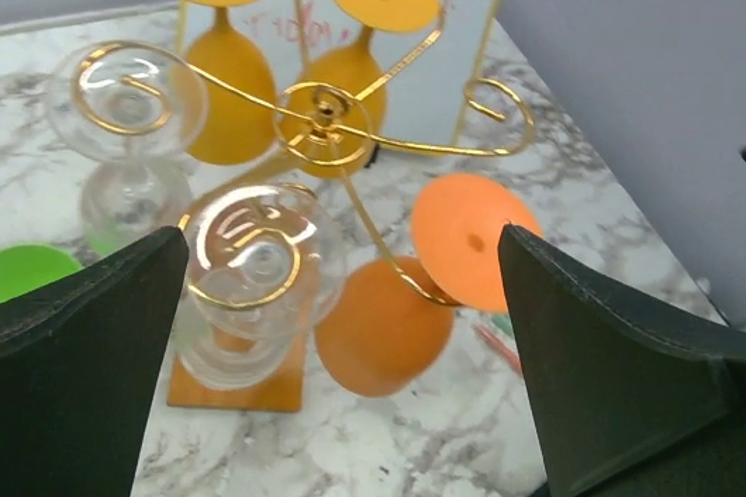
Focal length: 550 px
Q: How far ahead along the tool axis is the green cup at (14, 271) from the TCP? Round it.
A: 11 cm
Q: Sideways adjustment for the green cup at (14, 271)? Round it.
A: left 24 cm
